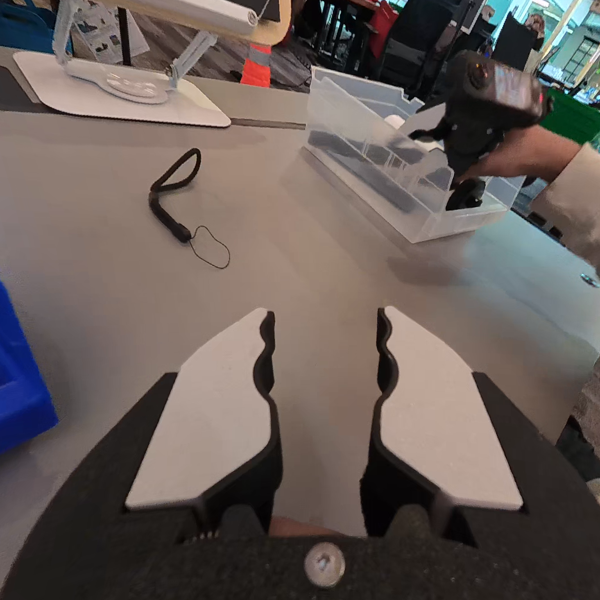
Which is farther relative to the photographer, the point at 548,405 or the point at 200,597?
the point at 548,405

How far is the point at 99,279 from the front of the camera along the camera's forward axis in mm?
260

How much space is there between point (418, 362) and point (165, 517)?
7.1 centimetres

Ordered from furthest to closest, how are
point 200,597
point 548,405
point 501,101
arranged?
point 501,101, point 548,405, point 200,597

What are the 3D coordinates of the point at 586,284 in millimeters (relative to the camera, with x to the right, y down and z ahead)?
(481, -23, 515)

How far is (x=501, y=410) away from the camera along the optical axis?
7.3 centimetres

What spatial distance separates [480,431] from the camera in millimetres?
68

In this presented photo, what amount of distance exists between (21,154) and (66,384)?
260mm

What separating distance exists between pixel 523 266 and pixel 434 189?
0.757 ft

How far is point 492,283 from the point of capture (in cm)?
42.6

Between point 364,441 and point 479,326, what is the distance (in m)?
0.216

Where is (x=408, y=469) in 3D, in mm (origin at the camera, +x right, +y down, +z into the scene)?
(22, 35, 61)

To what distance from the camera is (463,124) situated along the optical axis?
380 mm

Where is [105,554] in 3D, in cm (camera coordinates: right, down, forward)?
(-3.1, 4.2, 5.2)

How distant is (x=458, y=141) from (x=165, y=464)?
435 millimetres

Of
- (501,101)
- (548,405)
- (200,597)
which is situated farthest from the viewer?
(501,101)

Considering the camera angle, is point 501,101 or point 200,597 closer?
point 200,597

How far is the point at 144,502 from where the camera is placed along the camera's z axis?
0.197ft

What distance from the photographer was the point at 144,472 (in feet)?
0.216

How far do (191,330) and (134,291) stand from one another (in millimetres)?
54

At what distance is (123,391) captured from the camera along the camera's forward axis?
0.663ft

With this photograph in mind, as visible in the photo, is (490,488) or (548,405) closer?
(490,488)

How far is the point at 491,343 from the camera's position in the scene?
1.088 ft
